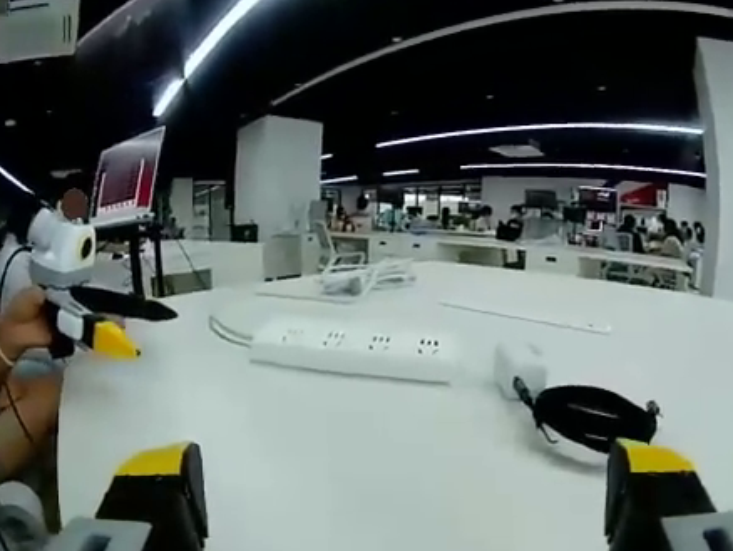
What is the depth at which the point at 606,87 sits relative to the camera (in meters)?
2.943

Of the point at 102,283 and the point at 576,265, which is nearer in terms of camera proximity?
the point at 102,283

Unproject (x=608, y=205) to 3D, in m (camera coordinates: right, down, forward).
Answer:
(3.517, -1.103, 4.239)

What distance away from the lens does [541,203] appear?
4.331 m

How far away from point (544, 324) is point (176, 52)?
158.15 inches

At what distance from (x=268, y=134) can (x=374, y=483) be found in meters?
4.945

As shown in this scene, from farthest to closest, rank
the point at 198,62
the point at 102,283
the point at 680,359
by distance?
the point at 198,62 > the point at 102,283 > the point at 680,359

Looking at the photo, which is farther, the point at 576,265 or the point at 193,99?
the point at 193,99

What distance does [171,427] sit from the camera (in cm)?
21.7

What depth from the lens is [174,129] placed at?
188.98 inches

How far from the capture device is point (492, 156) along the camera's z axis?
511.0 centimetres

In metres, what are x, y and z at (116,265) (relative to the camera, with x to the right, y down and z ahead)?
(-1.445, -0.080, 1.654)

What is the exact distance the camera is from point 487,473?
17.4 cm

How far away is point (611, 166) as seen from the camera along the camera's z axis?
4.300 m

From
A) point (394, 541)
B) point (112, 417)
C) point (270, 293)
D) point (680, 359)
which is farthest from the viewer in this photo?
point (270, 293)

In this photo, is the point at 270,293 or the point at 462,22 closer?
the point at 270,293

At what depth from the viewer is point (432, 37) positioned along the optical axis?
2840 millimetres

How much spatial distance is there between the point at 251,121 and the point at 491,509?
219.06 inches

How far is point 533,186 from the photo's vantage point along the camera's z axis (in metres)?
4.939

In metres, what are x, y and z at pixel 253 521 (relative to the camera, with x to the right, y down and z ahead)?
(-0.062, 0.124, 0.142)

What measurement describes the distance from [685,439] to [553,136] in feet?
18.320

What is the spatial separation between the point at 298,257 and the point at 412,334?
4.133m

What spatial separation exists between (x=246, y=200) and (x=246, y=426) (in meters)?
4.828
